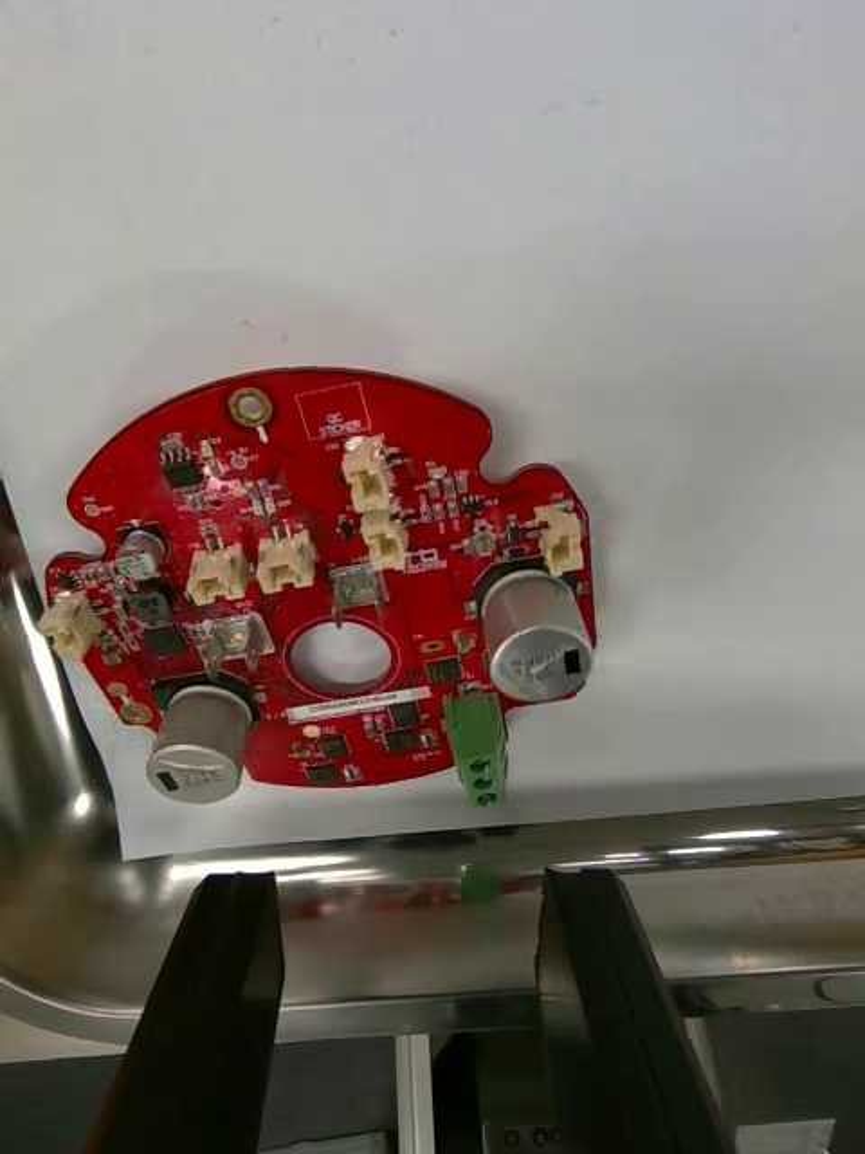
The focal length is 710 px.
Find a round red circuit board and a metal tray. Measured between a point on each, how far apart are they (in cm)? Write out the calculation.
Round red circuit board: pixel (323, 604), depth ≈ 12.1 cm
Metal tray: pixel (597, 848), depth ≈ 15.3 cm
Offset across the image ≈ 7.8 cm
Depth offset = 15.3 - 12.1 = 3.2 cm
Straight-line distance = √(offset across the image² + depth offset²) = √(7.8² + 3.2²) = 8.4 cm
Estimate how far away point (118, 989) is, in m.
0.134
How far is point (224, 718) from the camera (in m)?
0.124
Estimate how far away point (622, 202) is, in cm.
10.4
